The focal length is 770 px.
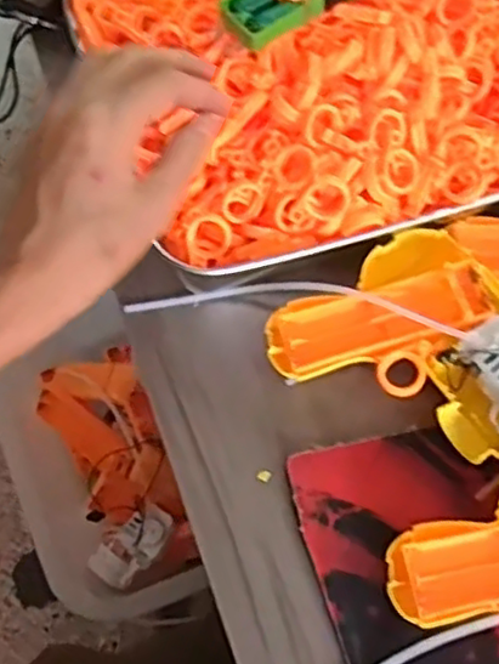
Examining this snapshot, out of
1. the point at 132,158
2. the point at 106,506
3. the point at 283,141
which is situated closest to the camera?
the point at 132,158

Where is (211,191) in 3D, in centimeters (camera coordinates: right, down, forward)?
(-2.1, -7.8, 42.2)

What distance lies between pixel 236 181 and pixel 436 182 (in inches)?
4.24

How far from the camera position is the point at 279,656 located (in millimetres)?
370

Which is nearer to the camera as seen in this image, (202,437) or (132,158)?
(132,158)

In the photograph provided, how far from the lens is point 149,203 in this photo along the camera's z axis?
33.7cm

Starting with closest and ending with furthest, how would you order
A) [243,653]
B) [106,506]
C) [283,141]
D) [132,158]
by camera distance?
1. [132,158]
2. [243,653]
3. [283,141]
4. [106,506]

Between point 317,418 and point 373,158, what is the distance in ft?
0.468

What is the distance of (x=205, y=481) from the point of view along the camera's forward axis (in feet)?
1.321

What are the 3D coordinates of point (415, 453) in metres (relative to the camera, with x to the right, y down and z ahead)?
(0.088, 0.064, 0.417)

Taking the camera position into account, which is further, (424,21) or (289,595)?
(424,21)

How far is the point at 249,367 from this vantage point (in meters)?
0.439

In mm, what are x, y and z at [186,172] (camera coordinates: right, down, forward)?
(-29, -74, 354)

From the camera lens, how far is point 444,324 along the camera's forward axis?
16.45 inches

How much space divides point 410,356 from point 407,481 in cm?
6.5

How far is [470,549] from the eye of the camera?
37.5cm

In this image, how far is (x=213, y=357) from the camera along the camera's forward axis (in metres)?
0.438

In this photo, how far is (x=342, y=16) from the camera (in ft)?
1.390

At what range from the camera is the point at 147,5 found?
0.442 m

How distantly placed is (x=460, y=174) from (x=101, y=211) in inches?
8.41

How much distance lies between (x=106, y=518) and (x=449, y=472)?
307mm

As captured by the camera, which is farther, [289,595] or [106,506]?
[106,506]

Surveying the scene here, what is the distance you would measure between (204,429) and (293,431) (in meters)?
0.048
